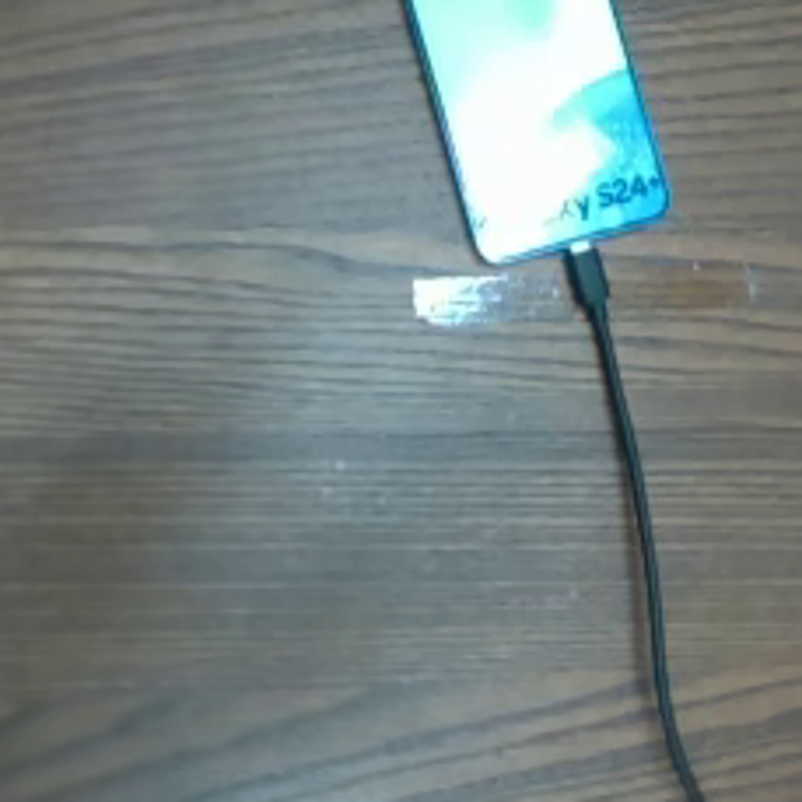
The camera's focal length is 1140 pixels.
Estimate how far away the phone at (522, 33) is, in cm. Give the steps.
Actual size ≈ 7.2 cm
Edge pixels: (425, 62), (610, 8)
Size in the image = sqrt((610 - 425)^2 + (62 - 8)^2) = 193 px
Distance = focal length * actual size / size in the image = 1140 * 7.2 / 193 = 42.5 cm
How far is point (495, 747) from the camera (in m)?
0.414
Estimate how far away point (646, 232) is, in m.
0.427
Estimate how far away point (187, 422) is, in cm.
40.2
